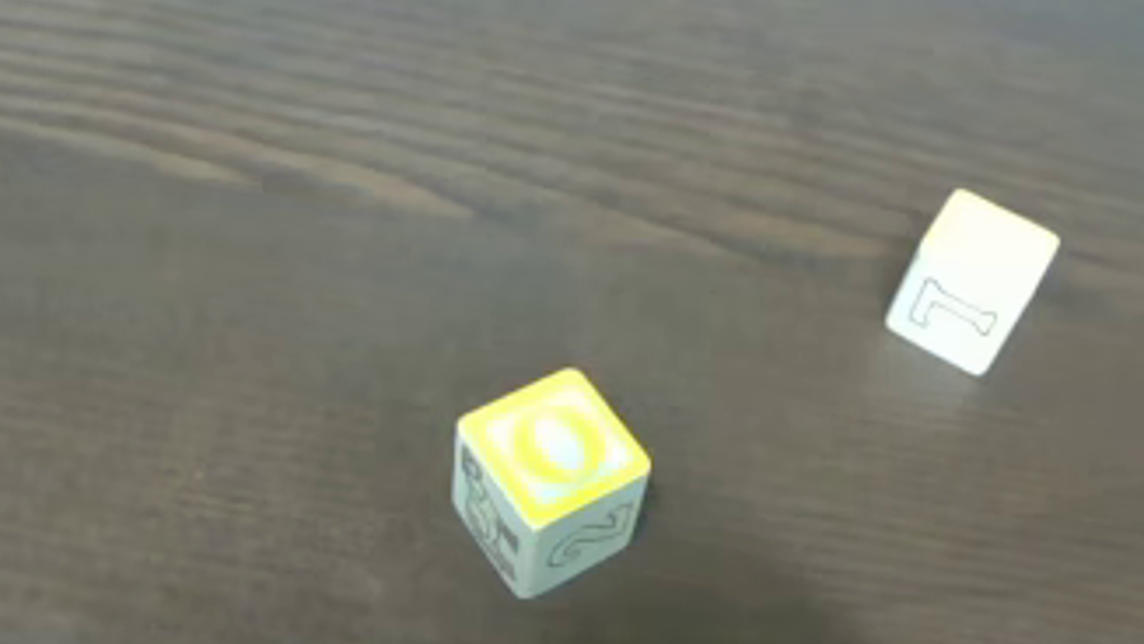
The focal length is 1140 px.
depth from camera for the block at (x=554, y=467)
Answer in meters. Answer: 0.226 m
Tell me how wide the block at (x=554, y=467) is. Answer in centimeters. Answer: 3.9 cm
